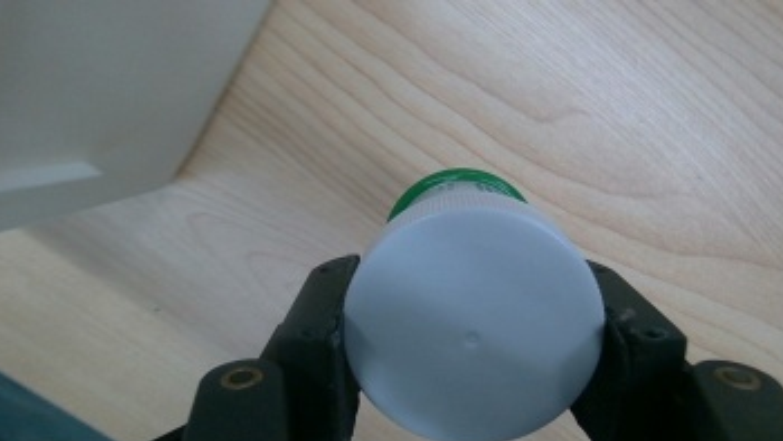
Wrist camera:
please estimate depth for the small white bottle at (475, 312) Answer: The camera is separated from the small white bottle at (475, 312) by 81 mm.
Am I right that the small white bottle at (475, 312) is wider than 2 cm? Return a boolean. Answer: True
